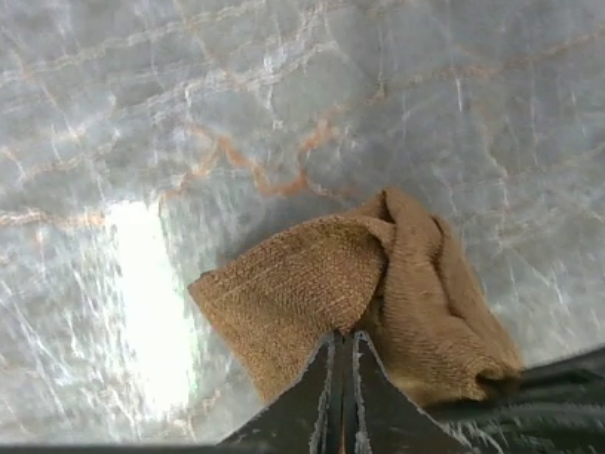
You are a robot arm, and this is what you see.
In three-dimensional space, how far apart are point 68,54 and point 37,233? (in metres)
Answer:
0.055 metres
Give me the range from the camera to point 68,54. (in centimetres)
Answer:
18.2 centimetres
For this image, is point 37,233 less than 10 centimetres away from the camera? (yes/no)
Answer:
no
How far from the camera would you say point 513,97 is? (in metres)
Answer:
0.189 metres
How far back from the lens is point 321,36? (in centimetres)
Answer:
18.5 centimetres
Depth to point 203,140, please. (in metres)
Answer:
0.187 metres
